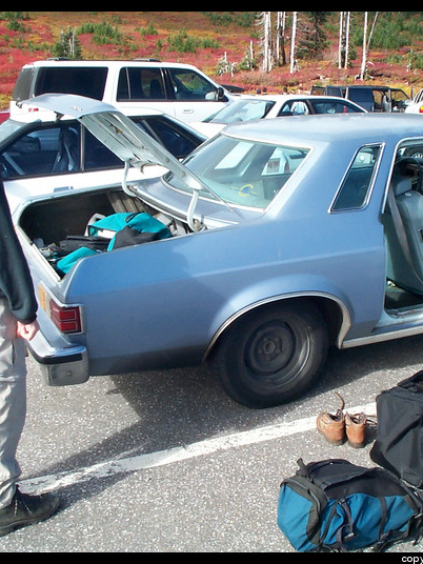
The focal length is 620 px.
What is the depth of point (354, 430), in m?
3.18
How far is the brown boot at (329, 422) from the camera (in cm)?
321.1
